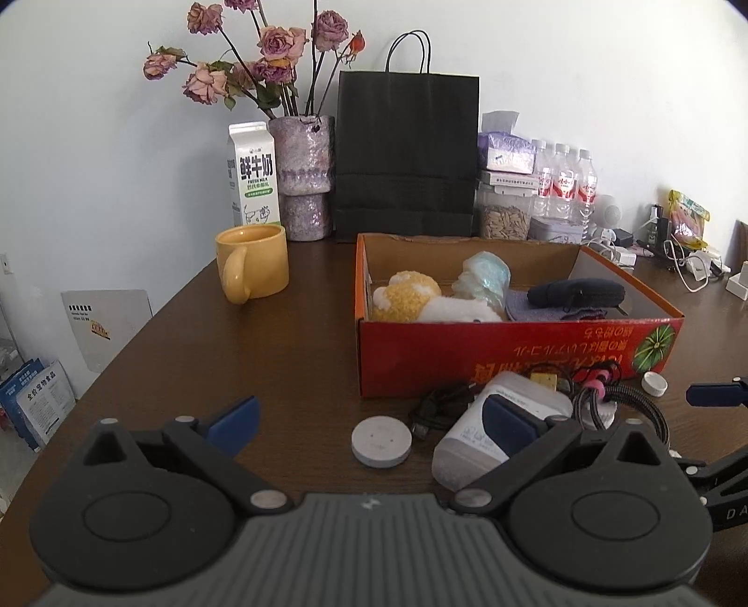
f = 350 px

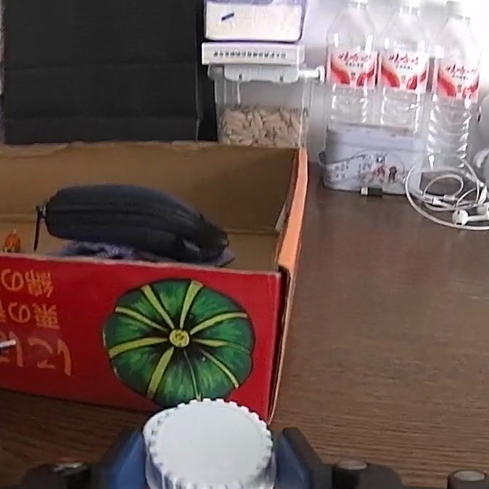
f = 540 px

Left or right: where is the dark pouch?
Left

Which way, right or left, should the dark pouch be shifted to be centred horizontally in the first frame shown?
Left

